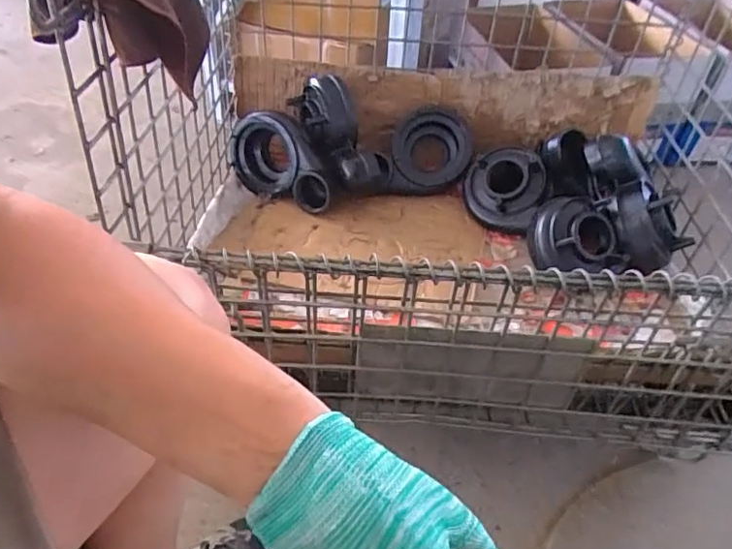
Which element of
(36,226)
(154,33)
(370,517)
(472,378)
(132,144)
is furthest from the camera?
(472,378)

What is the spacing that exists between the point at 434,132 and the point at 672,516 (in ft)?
2.363

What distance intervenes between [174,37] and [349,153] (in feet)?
1.603

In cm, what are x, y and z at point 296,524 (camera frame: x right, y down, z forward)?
(-3.2, 11.5, 24.4)

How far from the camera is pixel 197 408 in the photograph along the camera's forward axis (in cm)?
26.8

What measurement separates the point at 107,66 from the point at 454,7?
2.441 feet

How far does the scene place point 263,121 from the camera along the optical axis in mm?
942

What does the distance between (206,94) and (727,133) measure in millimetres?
1348

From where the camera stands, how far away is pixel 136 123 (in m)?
0.561

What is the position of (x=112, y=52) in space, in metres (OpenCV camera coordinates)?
(-0.222, -0.194, 0.474)

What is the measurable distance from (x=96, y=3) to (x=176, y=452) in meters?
0.362

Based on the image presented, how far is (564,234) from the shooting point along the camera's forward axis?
0.806 m

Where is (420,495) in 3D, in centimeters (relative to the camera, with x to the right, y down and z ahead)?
(2.5, 10.2, 24.7)

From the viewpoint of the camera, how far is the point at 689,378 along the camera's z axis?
24.69 inches

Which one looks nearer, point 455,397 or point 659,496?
point 455,397

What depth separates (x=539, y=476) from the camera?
78.9cm

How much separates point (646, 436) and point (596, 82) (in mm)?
640

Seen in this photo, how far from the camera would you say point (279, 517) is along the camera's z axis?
0.249 metres

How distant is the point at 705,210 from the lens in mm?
831

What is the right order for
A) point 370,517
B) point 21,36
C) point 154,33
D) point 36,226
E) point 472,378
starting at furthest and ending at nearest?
1. point 21,36
2. point 472,378
3. point 154,33
4. point 36,226
5. point 370,517

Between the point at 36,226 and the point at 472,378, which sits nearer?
the point at 36,226

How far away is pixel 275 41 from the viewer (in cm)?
133.3

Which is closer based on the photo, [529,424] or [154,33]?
[154,33]
